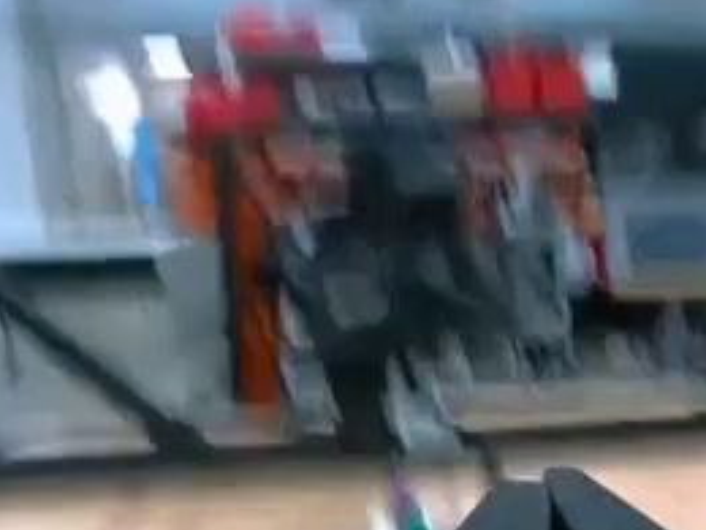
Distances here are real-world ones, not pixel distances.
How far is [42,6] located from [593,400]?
391.6 centimetres

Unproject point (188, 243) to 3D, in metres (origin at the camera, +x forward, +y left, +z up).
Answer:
(2.759, 0.485, 0.058)

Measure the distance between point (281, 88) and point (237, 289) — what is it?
1.937ft

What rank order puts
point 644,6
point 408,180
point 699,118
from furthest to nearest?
point 644,6, point 699,118, point 408,180

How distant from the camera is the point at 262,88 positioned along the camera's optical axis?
252.3 cm

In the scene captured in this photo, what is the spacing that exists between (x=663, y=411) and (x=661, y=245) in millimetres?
1564

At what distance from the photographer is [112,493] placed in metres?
0.72

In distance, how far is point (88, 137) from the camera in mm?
4251

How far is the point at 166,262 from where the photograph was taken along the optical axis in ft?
9.31

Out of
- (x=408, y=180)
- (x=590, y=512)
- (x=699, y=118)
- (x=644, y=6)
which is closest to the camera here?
(x=590, y=512)

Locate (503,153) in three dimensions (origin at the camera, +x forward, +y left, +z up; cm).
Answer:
(225.8, -39.0, 28.1)

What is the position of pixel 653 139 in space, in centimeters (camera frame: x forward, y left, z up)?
(375.0, -130.3, 53.9)

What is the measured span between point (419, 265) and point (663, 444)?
314 mm

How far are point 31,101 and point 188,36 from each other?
774 millimetres

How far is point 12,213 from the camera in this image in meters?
4.29

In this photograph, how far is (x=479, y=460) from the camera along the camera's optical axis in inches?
28.97

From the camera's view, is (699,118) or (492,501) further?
(699,118)

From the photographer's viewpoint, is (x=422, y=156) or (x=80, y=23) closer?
(x=422, y=156)

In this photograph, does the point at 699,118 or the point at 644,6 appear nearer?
the point at 699,118

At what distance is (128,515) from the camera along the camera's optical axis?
0.67 meters

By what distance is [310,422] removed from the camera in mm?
798

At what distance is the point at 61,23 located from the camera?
418.2 cm

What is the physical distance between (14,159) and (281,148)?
87.42 inches
